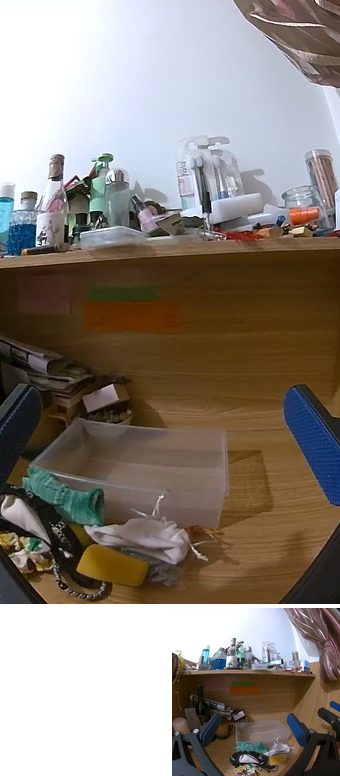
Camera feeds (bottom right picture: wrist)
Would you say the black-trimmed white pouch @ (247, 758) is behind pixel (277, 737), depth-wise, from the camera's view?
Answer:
No.
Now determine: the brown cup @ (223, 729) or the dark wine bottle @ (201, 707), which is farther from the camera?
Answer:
The brown cup.
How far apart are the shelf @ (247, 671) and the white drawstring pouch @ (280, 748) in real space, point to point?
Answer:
336 millimeters.
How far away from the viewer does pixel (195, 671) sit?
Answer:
256 millimeters.
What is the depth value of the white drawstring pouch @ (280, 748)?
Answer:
250 millimeters.
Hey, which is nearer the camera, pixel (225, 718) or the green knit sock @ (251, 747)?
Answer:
The green knit sock @ (251, 747).
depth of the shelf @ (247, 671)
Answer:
307 millimeters.
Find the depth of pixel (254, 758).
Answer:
199 millimeters.
